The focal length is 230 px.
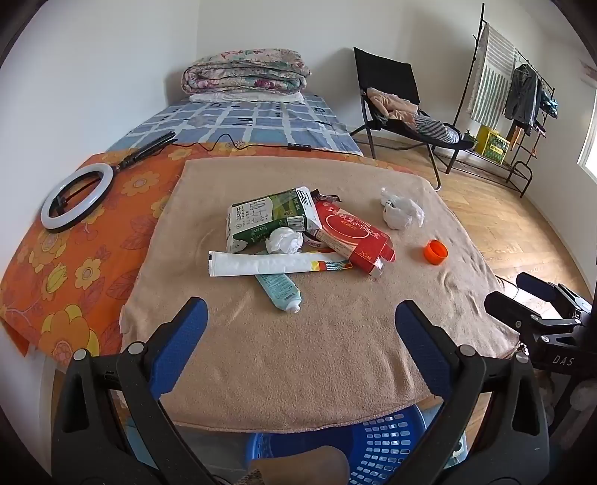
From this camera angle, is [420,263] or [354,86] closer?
[420,263]

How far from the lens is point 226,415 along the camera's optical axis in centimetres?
17.5

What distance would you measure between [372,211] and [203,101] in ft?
3.855

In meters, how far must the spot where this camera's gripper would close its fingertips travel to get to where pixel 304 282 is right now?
0.178

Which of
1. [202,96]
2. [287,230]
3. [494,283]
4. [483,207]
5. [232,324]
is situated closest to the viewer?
[232,324]

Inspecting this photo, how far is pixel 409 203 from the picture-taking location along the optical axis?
1.307 feet

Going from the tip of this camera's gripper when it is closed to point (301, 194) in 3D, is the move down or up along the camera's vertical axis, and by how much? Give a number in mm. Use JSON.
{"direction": "up", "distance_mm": 97}

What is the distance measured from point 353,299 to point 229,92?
128.3 centimetres

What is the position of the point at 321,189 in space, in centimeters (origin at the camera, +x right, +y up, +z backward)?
(4.6, 9.6, -47.4)

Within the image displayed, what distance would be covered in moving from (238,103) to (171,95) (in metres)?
0.478

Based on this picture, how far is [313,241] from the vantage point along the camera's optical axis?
0.349 m

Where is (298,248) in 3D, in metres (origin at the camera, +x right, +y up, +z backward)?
(-0.001, -0.019, -0.346)

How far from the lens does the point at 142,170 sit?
1.558ft

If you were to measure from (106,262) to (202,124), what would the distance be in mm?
716

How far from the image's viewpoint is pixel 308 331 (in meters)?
0.258

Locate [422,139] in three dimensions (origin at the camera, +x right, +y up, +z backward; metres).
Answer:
(0.616, 0.479, -0.956)

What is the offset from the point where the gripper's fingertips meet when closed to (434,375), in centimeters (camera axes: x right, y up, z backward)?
(5.1, -1.8, 6.7)

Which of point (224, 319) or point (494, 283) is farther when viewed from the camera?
point (494, 283)

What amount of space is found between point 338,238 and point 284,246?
0.093 metres

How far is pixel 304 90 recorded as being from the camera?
5.076 ft

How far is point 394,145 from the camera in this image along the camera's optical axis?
1.728m

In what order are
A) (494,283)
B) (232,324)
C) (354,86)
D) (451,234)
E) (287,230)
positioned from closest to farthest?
1. (232,324)
2. (287,230)
3. (494,283)
4. (451,234)
5. (354,86)

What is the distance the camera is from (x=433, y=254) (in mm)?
358

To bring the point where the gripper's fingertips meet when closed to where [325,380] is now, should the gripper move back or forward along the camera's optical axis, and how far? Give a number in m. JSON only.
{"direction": "forward", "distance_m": 0.086}

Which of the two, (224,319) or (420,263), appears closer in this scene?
(224,319)

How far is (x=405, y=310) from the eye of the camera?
9.3 cm

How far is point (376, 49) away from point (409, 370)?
201.2cm
